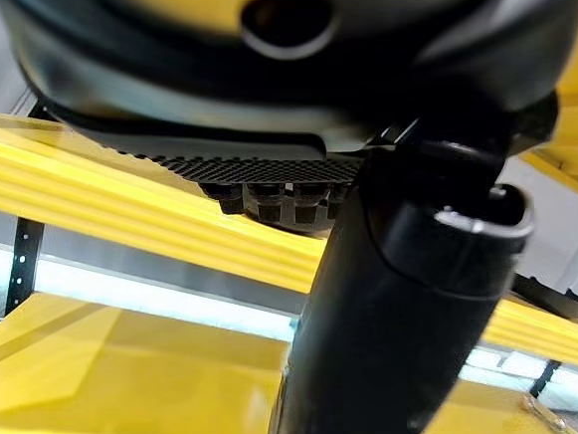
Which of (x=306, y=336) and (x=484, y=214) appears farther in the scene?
(x=306, y=336)

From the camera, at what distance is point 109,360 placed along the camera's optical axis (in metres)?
0.473

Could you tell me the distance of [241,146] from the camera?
0.222ft

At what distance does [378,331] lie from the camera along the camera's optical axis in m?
0.063

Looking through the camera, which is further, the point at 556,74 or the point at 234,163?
the point at 234,163

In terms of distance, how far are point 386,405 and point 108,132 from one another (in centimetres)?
8.3

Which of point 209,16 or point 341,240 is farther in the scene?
point 341,240

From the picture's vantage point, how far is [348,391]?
0.067 metres

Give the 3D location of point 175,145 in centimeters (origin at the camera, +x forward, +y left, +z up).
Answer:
(6.9, 2.5, 1.6)

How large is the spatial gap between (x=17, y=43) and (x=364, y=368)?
86 mm

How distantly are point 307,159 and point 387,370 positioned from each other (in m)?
0.050

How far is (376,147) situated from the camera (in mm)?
67

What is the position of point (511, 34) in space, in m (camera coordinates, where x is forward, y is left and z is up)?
(0.048, -0.035, 0.029)

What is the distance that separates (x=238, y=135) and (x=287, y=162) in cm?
1.8

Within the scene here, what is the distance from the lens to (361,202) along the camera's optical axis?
0.211 feet

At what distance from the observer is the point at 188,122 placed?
62 millimetres

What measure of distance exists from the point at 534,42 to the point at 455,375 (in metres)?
0.064

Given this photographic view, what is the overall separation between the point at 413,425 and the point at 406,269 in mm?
37

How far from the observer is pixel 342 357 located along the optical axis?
68mm

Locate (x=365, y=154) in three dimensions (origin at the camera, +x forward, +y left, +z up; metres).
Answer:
(0.071, -0.018, 0.014)

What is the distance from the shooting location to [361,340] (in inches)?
2.56
